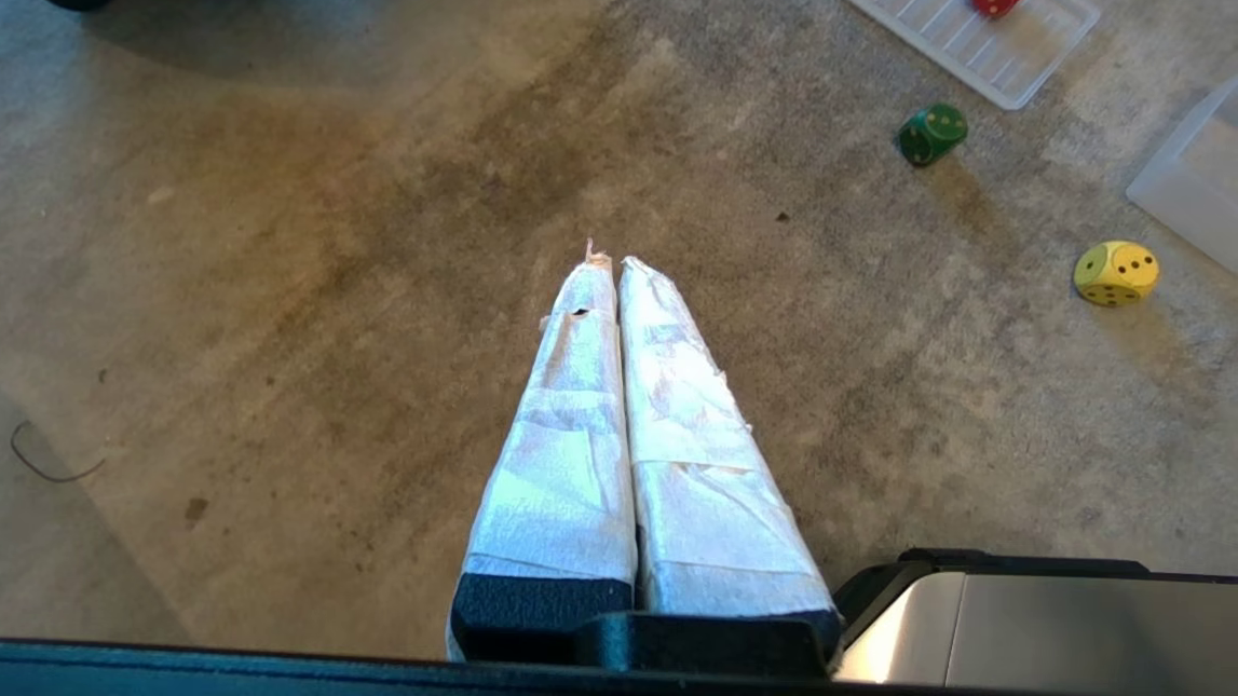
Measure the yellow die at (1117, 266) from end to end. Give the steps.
Real span ≈ 6.5 cm
Endpoints: (1117, 241), (1117, 304)
Apparent span = 304 − 241 = 63 px
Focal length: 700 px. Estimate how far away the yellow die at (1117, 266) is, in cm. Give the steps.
Distance from the camera = focal length × real span / apparent span = 700 × 6.5 / 63 = 72.2 cm
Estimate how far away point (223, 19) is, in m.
0.822
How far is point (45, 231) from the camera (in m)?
0.748
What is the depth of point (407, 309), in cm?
72.2
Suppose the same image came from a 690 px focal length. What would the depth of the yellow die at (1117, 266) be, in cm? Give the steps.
Distance from the camera = focal length × real span / apparent span = 690 × 6.5 / 63 = 71.2 cm
